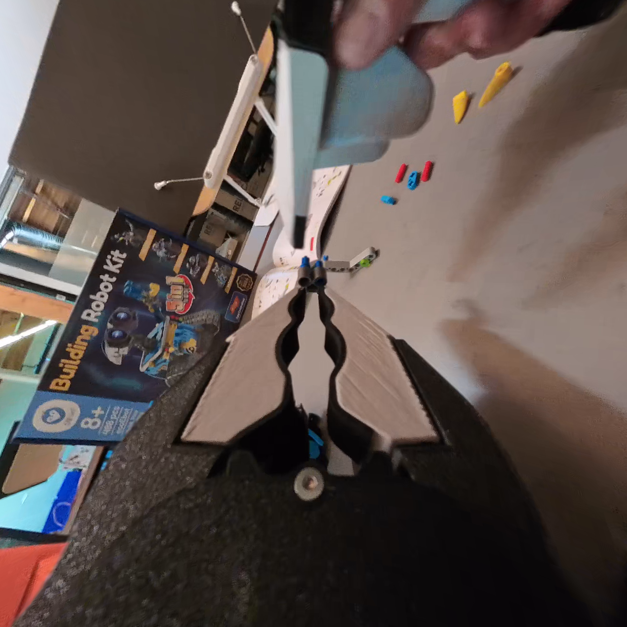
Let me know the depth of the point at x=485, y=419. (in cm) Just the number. 12.1
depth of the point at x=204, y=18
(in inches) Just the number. 16.2
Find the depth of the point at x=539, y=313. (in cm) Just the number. 11.7
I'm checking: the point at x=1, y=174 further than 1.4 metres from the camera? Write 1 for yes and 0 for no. 1
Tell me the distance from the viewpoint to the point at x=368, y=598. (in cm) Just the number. 3.9
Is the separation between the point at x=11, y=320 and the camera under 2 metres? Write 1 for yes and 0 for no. 0
